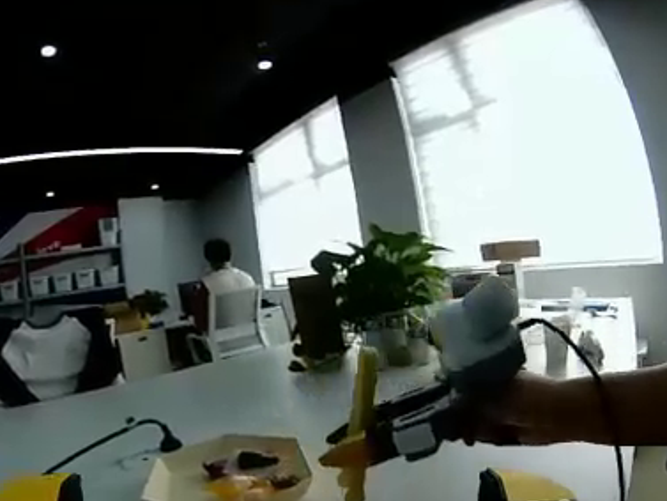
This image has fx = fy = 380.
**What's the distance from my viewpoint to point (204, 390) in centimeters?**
roughly 82 centimeters

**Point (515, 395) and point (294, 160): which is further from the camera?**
point (294, 160)

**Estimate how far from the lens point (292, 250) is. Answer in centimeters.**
roughly 394 centimeters

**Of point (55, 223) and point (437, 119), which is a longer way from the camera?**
point (55, 223)

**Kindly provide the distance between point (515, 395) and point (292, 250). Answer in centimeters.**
roughly 374 centimeters

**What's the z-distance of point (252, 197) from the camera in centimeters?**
roughly 439 centimeters

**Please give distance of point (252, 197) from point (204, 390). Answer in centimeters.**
roughly 376 centimeters

